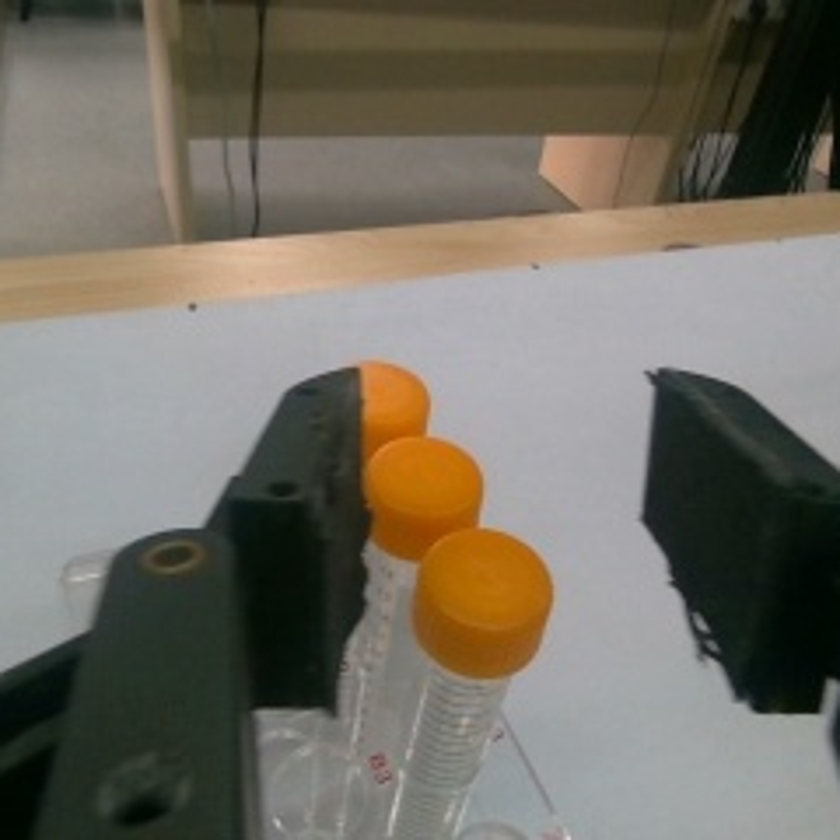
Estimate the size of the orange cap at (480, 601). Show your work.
Physical span ≈ 2.2 cm
Endpoints: (458, 669), (504, 533)
Span in the image = sqrt((504 - 458)^2 + (669 - 533)^2) = 144 px
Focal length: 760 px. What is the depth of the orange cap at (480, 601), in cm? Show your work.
Depth = focal length * physical span / span in the image = 760 * 2.2 / 144 = 11.6 cm
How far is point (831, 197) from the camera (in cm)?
66.0
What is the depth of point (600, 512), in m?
0.301
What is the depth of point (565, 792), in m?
0.212
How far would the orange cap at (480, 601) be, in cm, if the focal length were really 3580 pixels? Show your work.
Depth = focal length * physical span / span in the image = 3580 * 2.2 / 144 = 54.7 cm
